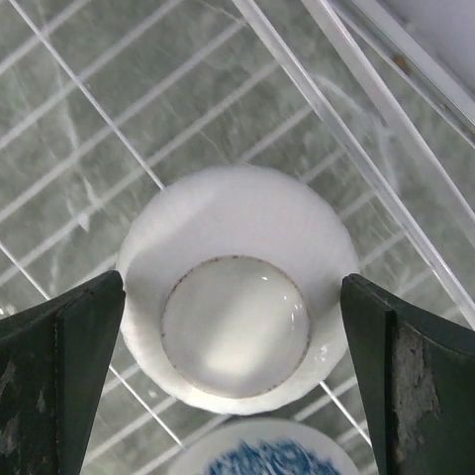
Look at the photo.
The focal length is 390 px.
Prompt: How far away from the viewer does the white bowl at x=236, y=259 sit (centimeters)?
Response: Depth: 13.4 centimeters.

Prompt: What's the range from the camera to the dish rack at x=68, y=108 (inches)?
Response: Around 9.1 inches.

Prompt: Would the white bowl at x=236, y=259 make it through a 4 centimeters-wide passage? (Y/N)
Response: N.

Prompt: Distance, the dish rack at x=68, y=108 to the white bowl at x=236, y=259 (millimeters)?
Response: Looks like 166 millimeters.

